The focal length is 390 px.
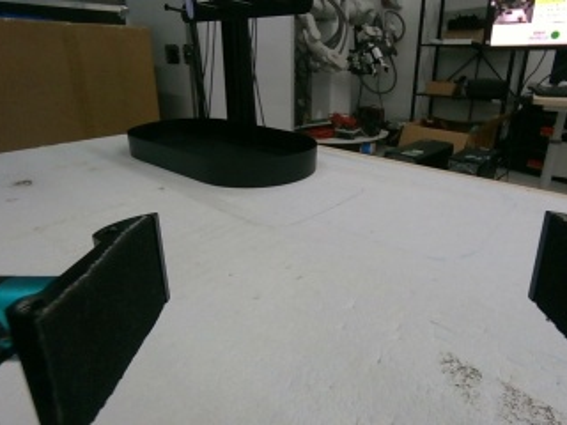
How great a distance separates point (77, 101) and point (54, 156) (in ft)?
4.532

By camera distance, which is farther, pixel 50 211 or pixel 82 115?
pixel 82 115

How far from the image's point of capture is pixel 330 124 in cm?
299.6

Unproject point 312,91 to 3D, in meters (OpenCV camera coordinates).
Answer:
(0.235, -0.953, 3.010)

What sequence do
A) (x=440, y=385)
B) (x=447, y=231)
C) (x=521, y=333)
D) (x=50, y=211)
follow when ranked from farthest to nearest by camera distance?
1. (x=50, y=211)
2. (x=447, y=231)
3. (x=521, y=333)
4. (x=440, y=385)

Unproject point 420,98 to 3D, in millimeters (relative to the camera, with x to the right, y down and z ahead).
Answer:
(1128, -936, 3083)

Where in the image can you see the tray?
(224, 154)

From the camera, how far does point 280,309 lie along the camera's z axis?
0.711 ft

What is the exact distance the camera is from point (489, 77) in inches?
110.15

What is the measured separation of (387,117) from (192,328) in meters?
3.377

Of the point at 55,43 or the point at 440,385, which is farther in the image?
the point at 55,43

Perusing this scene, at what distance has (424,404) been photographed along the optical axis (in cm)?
15.4

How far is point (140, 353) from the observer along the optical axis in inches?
7.39

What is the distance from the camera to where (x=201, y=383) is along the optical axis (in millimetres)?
170

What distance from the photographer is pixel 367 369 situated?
17.3 cm

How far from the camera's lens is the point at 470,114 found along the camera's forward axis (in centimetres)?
282.9

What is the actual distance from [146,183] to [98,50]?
1.574 m

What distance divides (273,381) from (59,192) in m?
0.337
